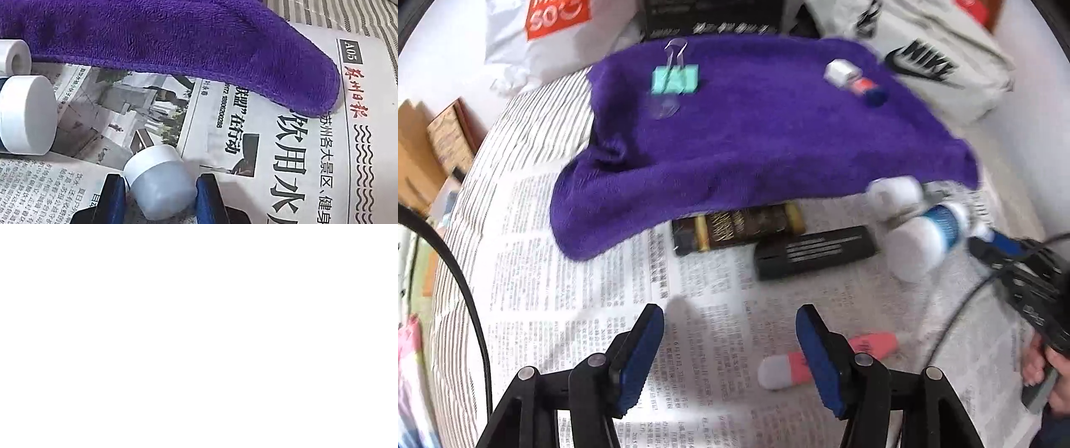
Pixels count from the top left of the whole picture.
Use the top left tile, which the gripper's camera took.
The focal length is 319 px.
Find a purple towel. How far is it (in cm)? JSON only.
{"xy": [102, 10], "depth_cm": 15.3}
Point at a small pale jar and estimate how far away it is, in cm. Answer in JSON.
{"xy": [157, 191], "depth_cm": 10.8}
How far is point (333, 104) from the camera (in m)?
0.137
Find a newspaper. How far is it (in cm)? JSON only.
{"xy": [283, 165], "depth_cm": 12.9}
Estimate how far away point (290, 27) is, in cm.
13.5
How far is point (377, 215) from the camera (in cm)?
10.7
